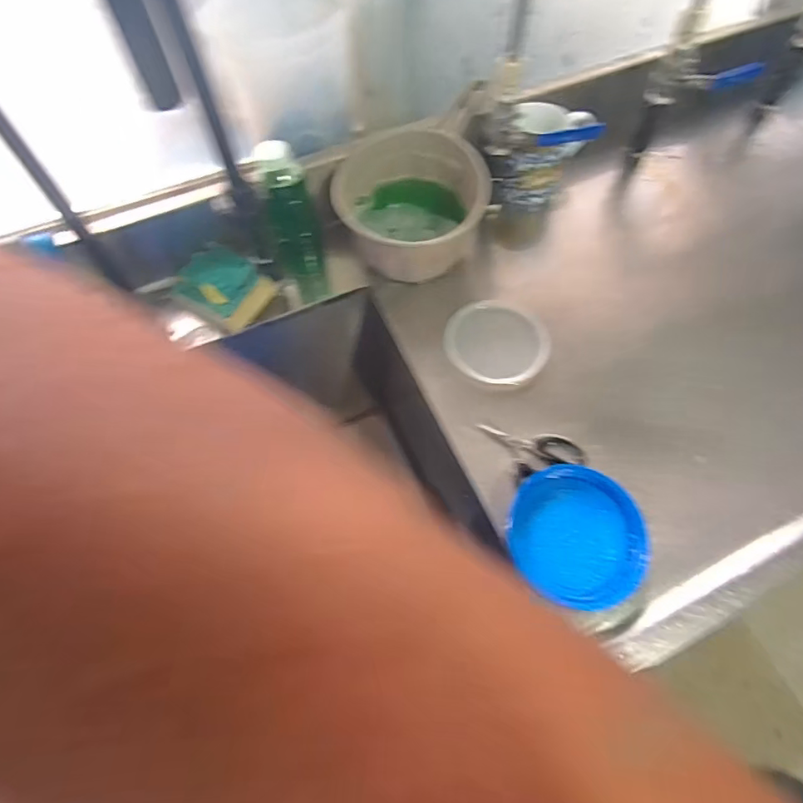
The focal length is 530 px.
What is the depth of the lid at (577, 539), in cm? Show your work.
Edges: (577, 464), (577, 613)
True span ≈ 13.5 cm
Span in the image = 613 − 464 = 149 px
Depth = focal length × true span ÷ span in the image = 530 × 13.5 ÷ 149 = 48.0 cm
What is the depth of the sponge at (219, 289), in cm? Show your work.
Edges: (189, 260), (264, 311)
True span ≈ 10.5 cm
Span in the image = √((264 − 189)² + (311 − 260)²) = 91 px
Depth = focal length × true span ÷ span in the image = 530 × 10.5 ÷ 91 = 61.2 cm
